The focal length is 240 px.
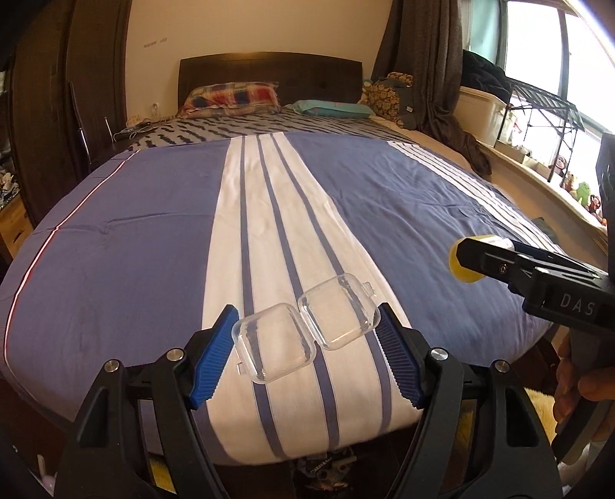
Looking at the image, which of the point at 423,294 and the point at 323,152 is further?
the point at 323,152

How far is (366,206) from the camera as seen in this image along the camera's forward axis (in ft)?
1.36

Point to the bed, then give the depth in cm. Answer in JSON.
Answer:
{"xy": [134, 238], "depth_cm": 30.2}

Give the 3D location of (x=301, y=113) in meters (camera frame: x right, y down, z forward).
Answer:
(-0.045, -0.881, 1.377)

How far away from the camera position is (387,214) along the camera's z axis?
397 millimetres

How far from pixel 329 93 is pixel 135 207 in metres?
1.82

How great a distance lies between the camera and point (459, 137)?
1.05 meters

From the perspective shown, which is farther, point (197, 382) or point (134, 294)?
point (134, 294)

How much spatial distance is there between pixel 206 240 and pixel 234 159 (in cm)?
36.7

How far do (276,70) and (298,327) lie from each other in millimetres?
1988

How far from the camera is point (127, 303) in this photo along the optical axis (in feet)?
0.69

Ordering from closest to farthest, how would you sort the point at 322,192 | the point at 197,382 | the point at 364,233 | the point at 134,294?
1. the point at 197,382
2. the point at 134,294
3. the point at 364,233
4. the point at 322,192

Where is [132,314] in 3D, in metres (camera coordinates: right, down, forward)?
(-0.195, 0.074, 0.202)

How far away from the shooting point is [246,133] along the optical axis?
0.89 m

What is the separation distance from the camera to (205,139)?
83.9 cm

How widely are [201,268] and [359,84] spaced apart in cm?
206.1

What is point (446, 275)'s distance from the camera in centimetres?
27.8

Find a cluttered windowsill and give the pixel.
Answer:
(569, 180)

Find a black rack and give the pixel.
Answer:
(546, 111)

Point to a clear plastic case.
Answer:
[276,345]

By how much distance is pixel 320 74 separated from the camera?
1.54 meters
